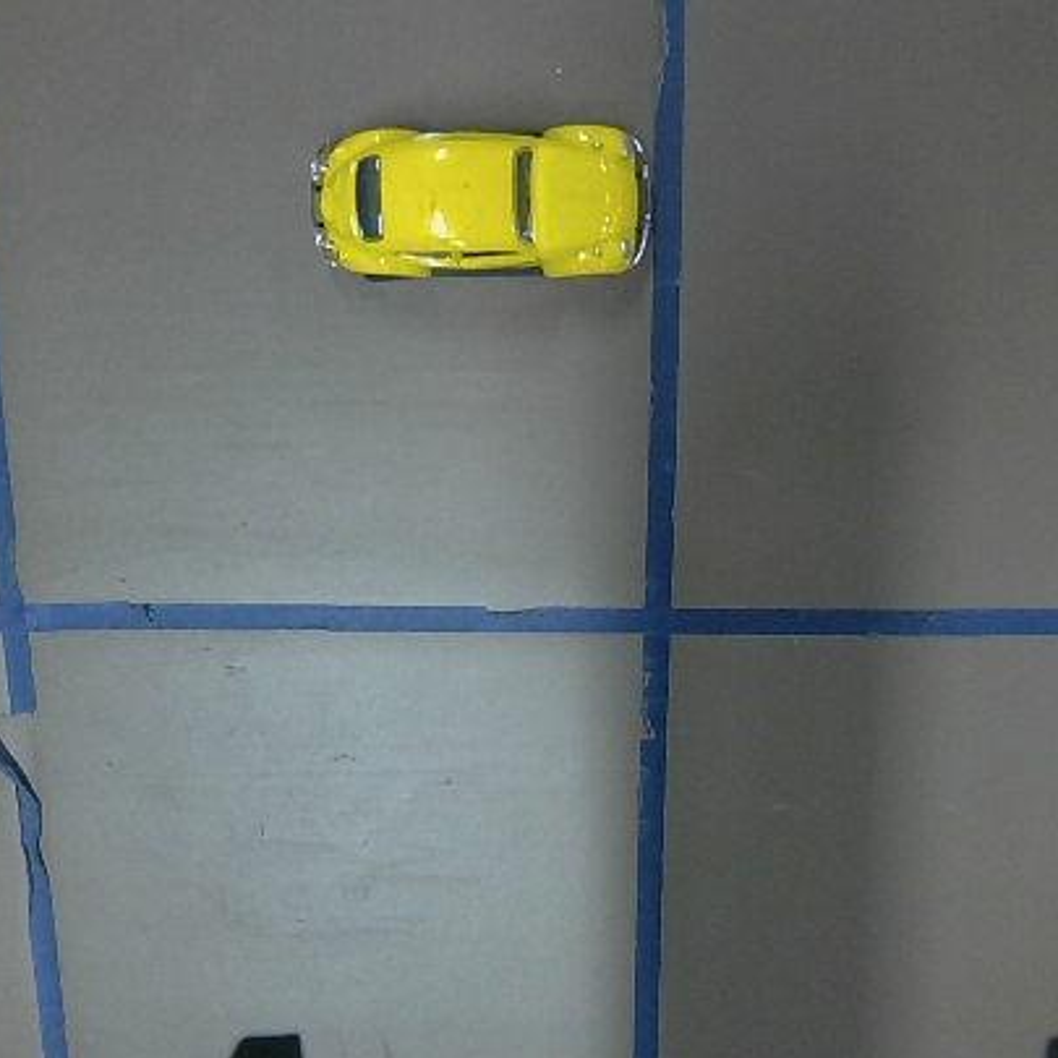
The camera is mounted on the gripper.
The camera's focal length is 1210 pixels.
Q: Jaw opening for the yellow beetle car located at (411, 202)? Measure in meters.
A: 0.043
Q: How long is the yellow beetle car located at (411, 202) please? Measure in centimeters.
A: 11.2
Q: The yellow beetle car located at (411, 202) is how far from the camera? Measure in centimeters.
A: 38.8
